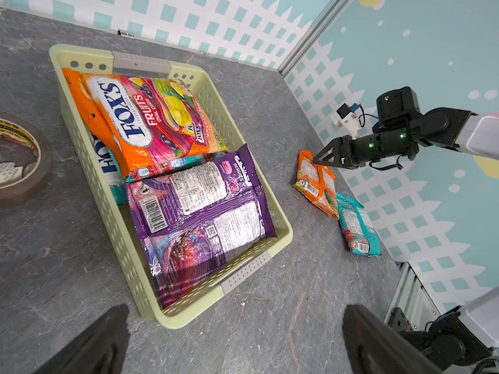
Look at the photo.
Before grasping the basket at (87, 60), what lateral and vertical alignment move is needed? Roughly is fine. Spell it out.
Left seventeen centimetres / up ten centimetres
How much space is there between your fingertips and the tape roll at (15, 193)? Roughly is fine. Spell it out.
Twenty-five centimetres
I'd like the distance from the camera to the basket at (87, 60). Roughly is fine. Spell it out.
Twenty-six centimetres
